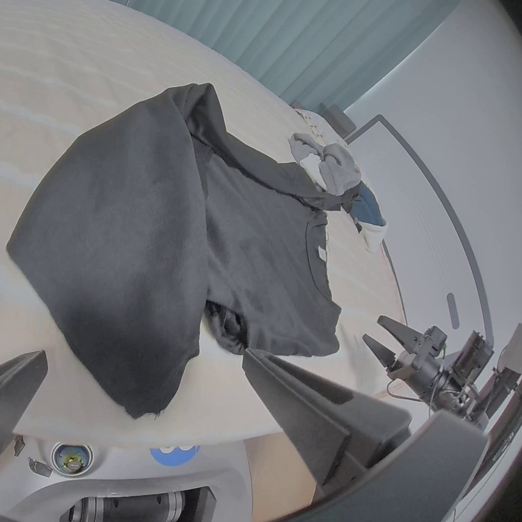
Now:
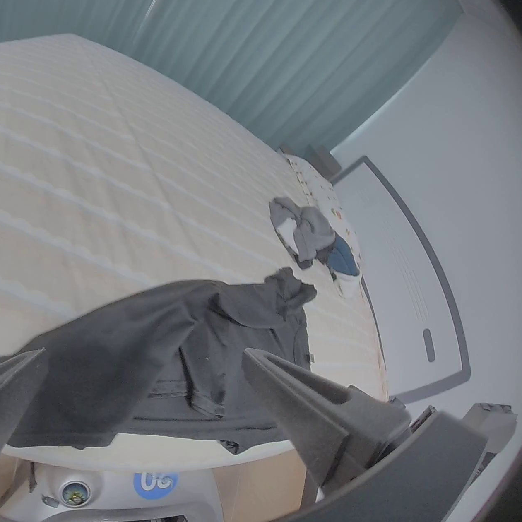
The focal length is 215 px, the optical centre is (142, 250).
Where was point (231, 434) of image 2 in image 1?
hidden
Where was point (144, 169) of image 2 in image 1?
[149, 76]
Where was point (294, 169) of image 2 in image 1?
[308, 122]
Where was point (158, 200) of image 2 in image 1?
hidden
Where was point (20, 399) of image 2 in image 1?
on the gripper
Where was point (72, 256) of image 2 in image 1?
[58, 130]
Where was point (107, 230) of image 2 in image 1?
[105, 114]
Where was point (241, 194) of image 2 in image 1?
[259, 123]
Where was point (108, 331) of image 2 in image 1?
[103, 214]
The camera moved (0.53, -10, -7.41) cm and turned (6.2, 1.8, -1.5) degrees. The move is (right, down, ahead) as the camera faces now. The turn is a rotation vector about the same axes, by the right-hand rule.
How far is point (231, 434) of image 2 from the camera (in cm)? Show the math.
In image 1: hidden, so can't triangulate
Estimated depth ≈ 21.7 cm
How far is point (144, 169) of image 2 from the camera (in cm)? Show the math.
In image 1: (149, 76)
Lens distortion: too large to triangulate
Estimated depth ≈ 40.4 cm
